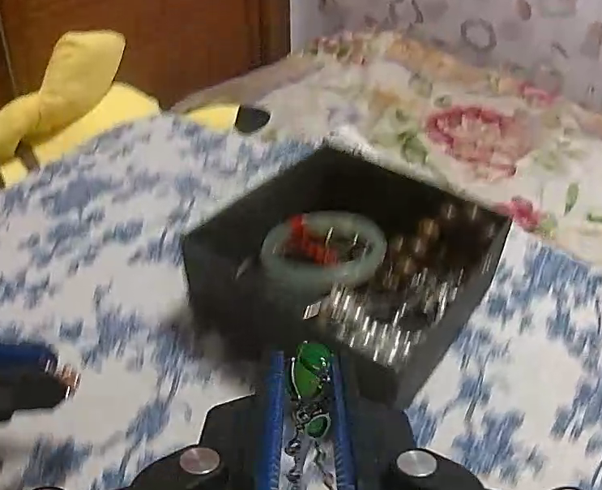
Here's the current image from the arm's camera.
the point at (574, 66) vs the point at (219, 383) closest = The point at (219, 383)
the box at (270, 304) distance from lens = 21.5 cm
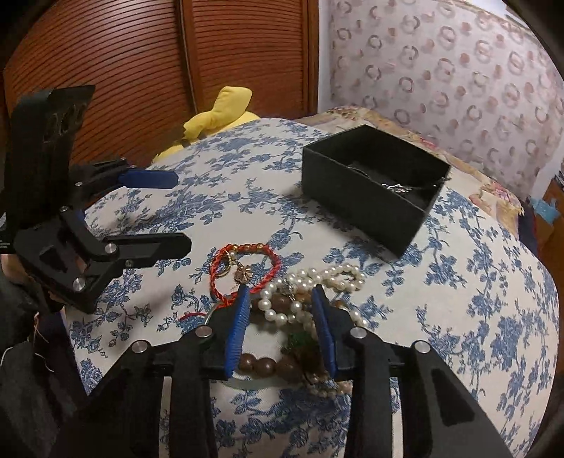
the black open box at (370, 187) vs the yellow plush toy at (219, 116) closest = The black open box
the wooden slatted wardrobe at (159, 70) distance from lens = 51.8 cm
